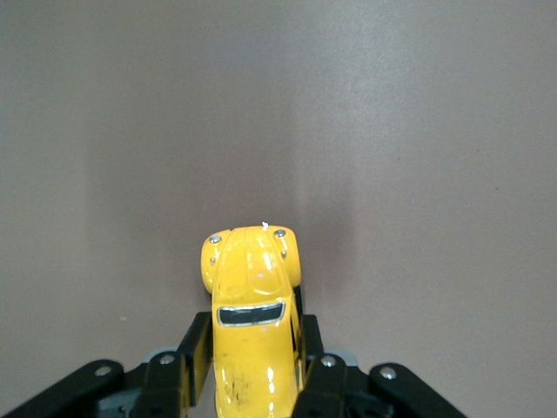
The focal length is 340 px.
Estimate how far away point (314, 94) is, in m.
0.181
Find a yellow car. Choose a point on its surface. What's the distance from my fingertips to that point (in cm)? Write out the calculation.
Where the fingertips would meet: pixel (258, 333), depth ~ 16.4 cm
Yellow car: pixel (250, 313), depth ~ 14.3 cm
Forward = object depth - fingertip depth = 14.3 - 16.4 = -2.1 cm
Right of the fingertips ~ -0.2 cm
Down from the fingertips ~ -1.6 cm
Straight-line distance = sqrt(forward**2 + right**2 + down**2) = sqrt((-2.1)**2 + (-0.2)**2 + (-1.6)**2) = 2.6 cm
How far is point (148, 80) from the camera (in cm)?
18.5
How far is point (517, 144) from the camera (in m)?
0.176
